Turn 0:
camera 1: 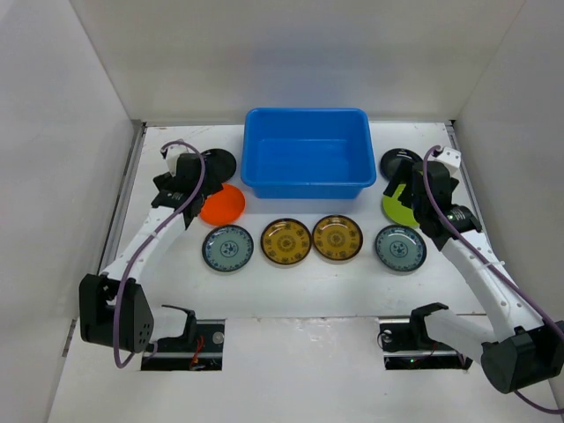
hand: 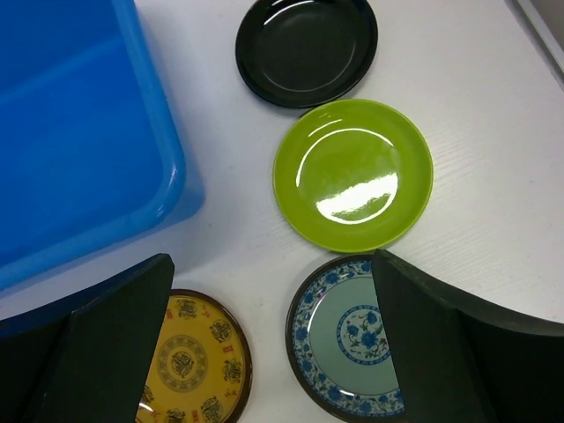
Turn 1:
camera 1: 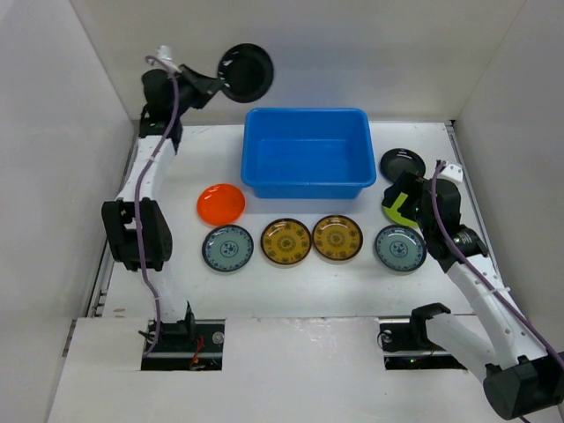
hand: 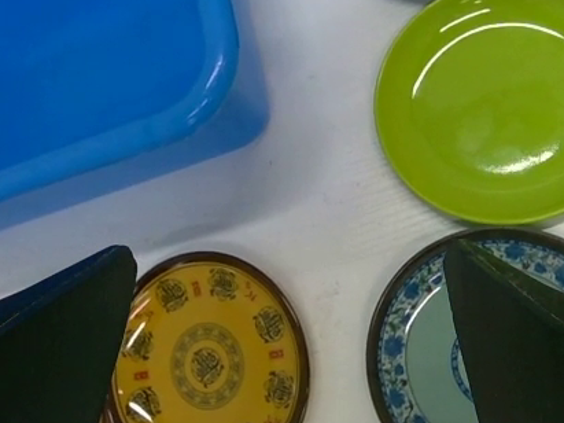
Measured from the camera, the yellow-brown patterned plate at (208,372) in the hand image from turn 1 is 36.4 cm away.
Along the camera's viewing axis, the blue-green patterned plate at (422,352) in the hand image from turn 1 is 31.4 cm out.
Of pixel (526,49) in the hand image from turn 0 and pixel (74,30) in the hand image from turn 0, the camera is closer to pixel (526,49) in the hand image from turn 0.
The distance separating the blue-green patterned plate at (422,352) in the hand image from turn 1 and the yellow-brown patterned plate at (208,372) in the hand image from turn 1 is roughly 14.0 cm.
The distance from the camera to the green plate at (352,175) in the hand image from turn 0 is 34.2 cm.
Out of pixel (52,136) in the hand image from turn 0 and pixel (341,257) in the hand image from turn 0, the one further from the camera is pixel (52,136) in the hand image from turn 0.
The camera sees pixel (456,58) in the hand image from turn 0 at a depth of 34.7 cm.
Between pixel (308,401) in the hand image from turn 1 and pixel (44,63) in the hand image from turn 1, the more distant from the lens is pixel (44,63) in the hand image from turn 1.
